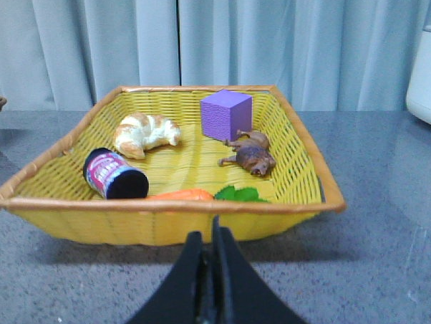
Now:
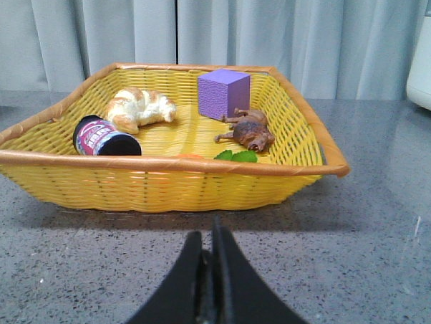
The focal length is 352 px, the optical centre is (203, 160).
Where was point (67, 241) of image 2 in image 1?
[81, 277]
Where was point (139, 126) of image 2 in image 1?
[145, 150]
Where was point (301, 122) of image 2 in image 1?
[300, 150]
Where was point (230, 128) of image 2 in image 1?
[233, 150]
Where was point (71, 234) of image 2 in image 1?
[85, 269]
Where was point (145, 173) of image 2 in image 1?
[153, 214]
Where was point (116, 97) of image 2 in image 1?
[122, 123]
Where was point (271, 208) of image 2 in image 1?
[274, 237]
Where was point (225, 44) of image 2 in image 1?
[227, 61]
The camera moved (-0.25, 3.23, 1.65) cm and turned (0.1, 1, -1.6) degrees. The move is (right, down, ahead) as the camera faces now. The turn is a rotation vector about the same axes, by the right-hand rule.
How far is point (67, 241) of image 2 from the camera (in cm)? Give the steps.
Match in image 1: (81, 277)
Lens distortion: small
With the camera's turn undone = (81, 277) rotated by (-0.1, -1, 1.6) degrees = (71, 275)
Shift in y = 275 − 241 = 34 px
Pixels from centre = 275 − 160 = 115 px
Depth = (focal length × move down − pixels from centre × move ahead) ÷ shift = (352 × 3.23 − 115 × 1.65) ÷ 34 = (1136.96 − 189.75) ÷ 34 = 947.21 ÷ 34 = 27.9 cm
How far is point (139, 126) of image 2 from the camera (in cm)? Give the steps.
Match in image 1: (145, 150)
Lens distortion: small
With the camera's turn undone = (145, 150) rotated by (-0.1, -1, 1.6) degrees = (139, 149)
Shift in y = 149 − 126 = 23 px
Pixels from centre = 149 − 160 = -11 px
Depth = (focal length × move down − pixels from centre × move ahead) ÷ shift = (352 × 3.23 − (-11) × 1.65) ÷ 23 = (1136.96 − (-18.15)) ÷ 23 = 1155.11 ÷ 23 = 50.2 cm
